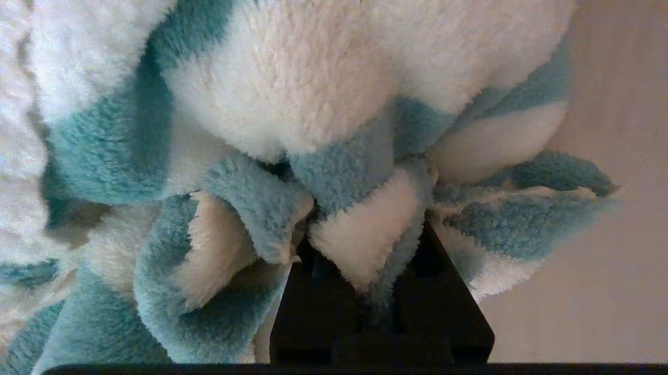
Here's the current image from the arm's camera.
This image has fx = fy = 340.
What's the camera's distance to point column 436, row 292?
8 cm
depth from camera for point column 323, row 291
8 cm
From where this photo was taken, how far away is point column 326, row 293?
8 cm
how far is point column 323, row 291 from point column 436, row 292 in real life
3 cm
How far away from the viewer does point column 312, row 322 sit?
8 cm
